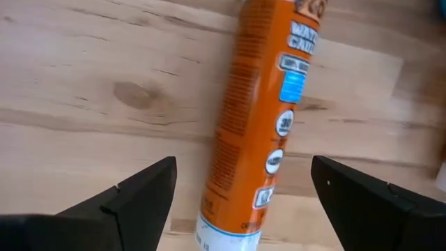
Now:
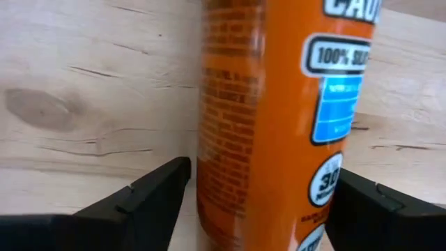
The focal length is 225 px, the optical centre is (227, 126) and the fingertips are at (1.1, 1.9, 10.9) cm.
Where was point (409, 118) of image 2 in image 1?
[349, 102]
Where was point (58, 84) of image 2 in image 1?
[144, 79]
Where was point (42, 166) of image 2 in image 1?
[127, 131]
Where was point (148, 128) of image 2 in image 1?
[194, 107]
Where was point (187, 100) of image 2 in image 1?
[217, 90]
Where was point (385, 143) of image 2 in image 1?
[338, 118]
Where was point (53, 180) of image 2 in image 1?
[134, 140]
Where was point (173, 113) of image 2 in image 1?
[209, 97]
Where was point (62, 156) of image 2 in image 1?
[141, 125]
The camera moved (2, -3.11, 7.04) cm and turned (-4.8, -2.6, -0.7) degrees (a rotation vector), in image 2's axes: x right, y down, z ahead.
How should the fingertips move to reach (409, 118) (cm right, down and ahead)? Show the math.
In image 1: (349, 102)
Lens distortion: small
With the camera's turn undone = (349, 102) rotated by (4.8, 2.6, 0.7) degrees = (365, 83)
Disparity in x = 365 − 409 = -44 px
Pixels from centre = 365 − 227 = 138 px
Depth = (focal length × move right − pixels from centre × move ahead) ÷ disparity = (225 × 2 − 138 × 7.04) ÷ (-44) = (450 − 971.52) ÷ (-44) = -521.52 ÷ (-44) = 11.9 cm
Right of the camera = (x − centre x) × depth ÷ focal length = (409 − 227) × 11.9 ÷ 225 = 9.6 cm
Down from the camera = (y − centre y) × depth ÷ focal length = (118 − 126) × 11.9 ÷ 225 = -0.4 cm
From the fingertips = (right, down, depth) − fingertips = (9.6, -0.4, 11.9) − (1.1, 1.9, 10.9) = (8.5, -2.3, 1.0) cm
Between the fingers? no
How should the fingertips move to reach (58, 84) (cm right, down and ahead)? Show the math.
In image 1: (144, 79)
Lens distortion: small
With the camera's turn undone = (144, 79) rotated by (4.8, 2.6, 0.7) degrees = (154, 59)
Disparity in x = 154 − 58 = 96 px
Pixels from centre = 154 − 227 = -73 px
Depth = (focal length × move right − pixels from centre × move ahead) ÷ disparity = (225 × 2 − (-73) × 7.04) ÷ 96 = (450 − (-513.92)) ÷ 96 = 963.92 ÷ 96 = 10.0 cm
Right of the camera = (x − centre x) × depth ÷ focal length = (58 − 227) × 10.0 ÷ 225 = -7.5 cm
Down from the camera = (y − centre y) × depth ÷ focal length = (84 − 126) × 10.0 ÷ 225 = -1.9 cm
From the fingertips = (right, down, depth) − fingertips = (-7.5, -1.9, 10.0) − (1.1, 1.9, 10.9) = (-8.6, -3.8, -0.9) cm
Between the fingers? no
